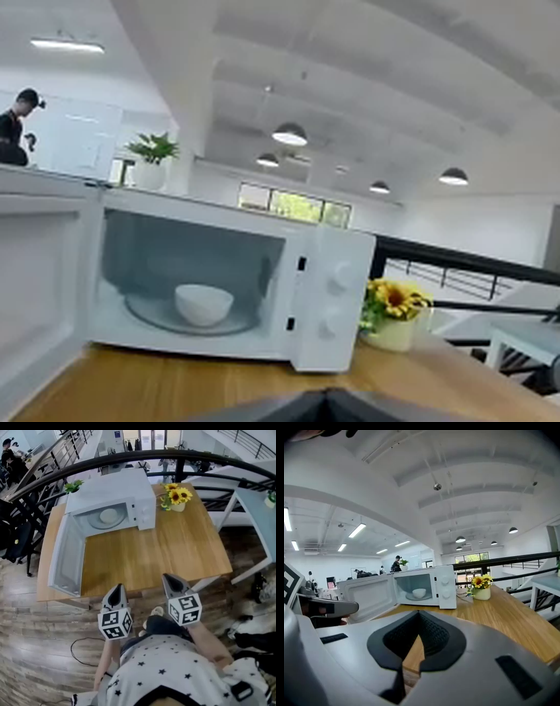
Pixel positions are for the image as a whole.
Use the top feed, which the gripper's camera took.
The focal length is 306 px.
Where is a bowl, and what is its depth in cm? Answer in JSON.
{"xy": [203, 304], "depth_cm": 47.3}
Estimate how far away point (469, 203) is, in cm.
592.7
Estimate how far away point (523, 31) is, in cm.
270.7
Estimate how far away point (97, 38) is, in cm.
271.3
